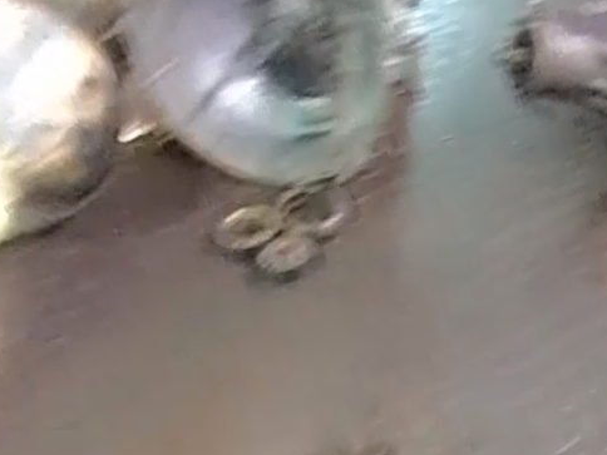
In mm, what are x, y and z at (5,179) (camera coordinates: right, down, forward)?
(-254, -39, 825)

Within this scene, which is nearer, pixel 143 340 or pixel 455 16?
pixel 143 340

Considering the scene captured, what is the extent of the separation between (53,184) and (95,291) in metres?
0.11

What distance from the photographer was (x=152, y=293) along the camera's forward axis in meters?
0.87

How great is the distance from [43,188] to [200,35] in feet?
0.87

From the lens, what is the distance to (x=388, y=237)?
0.89 meters

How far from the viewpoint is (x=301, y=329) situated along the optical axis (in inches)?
32.50

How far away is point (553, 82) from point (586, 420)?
33.4 cm

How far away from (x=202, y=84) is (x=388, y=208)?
256 millimetres

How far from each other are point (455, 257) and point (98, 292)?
1.123ft

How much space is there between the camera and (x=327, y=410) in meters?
0.75

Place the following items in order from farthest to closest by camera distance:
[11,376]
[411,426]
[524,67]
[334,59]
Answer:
1. [334,59]
2. [524,67]
3. [11,376]
4. [411,426]

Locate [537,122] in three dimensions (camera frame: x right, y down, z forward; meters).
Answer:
(0.262, -0.118, 1.001)

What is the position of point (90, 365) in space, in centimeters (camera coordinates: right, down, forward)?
(-18.6, 12.3, 82.3)

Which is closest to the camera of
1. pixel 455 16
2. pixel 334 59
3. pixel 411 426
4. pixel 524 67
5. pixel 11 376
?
pixel 411 426

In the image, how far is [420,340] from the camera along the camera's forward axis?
2.623 feet

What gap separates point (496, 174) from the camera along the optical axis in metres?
0.96

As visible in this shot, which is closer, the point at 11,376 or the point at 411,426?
the point at 411,426

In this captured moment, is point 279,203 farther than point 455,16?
No

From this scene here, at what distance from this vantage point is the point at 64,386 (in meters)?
0.81

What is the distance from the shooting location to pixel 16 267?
86.1 centimetres

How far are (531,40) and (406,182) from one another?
0.19 metres

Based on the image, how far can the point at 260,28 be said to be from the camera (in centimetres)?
101.7
